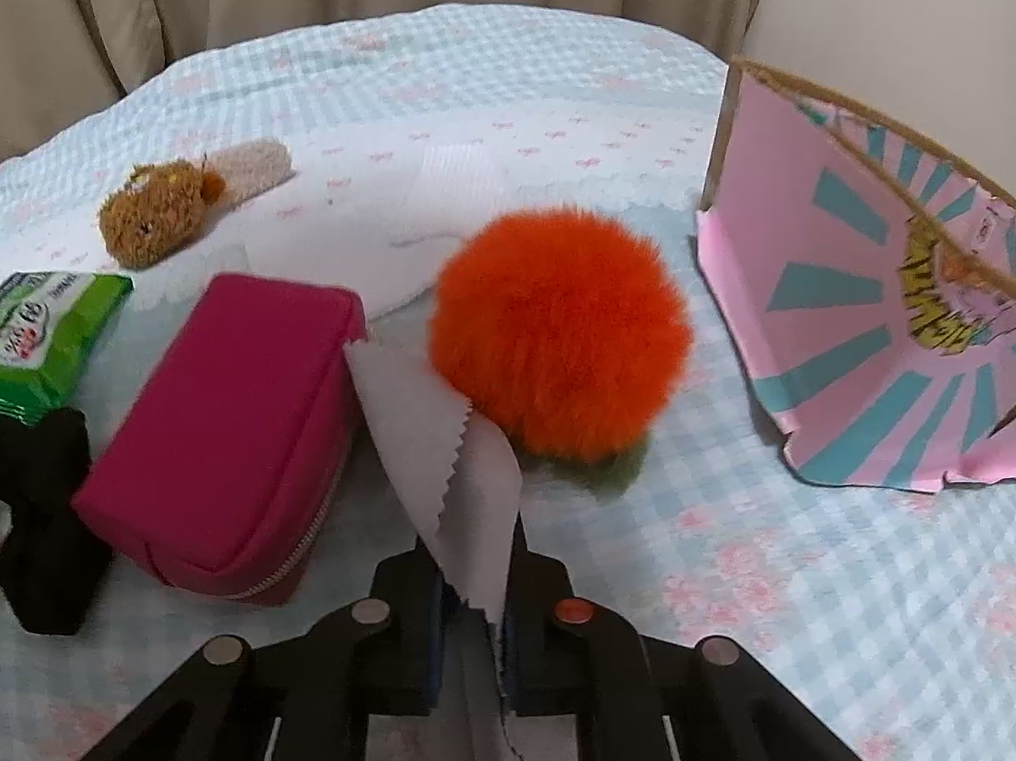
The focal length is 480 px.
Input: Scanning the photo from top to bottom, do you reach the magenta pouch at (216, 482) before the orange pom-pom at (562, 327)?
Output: no
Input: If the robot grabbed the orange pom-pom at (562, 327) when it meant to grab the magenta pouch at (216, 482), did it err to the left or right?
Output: right
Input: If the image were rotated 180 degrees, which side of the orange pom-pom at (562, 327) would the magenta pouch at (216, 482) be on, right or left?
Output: right
